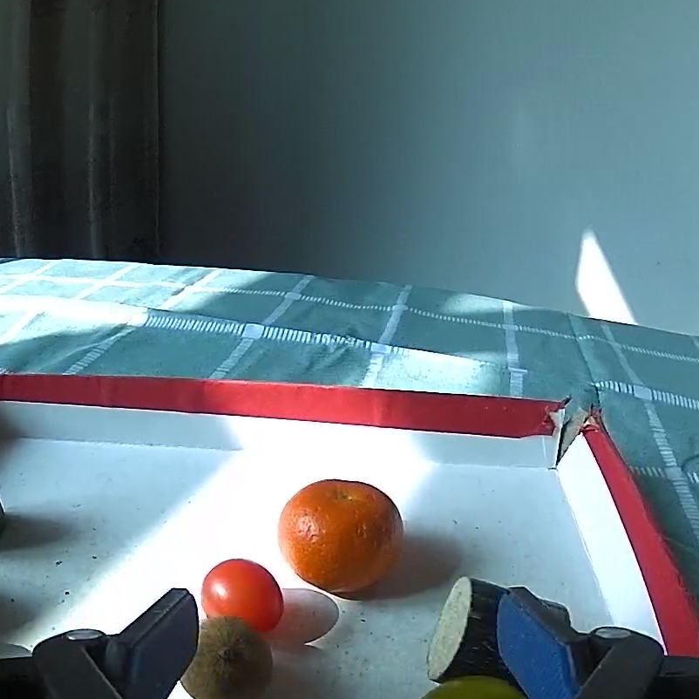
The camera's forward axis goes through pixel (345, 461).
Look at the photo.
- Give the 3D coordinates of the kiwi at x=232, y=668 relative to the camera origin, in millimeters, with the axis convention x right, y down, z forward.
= (-33, 64, 177)
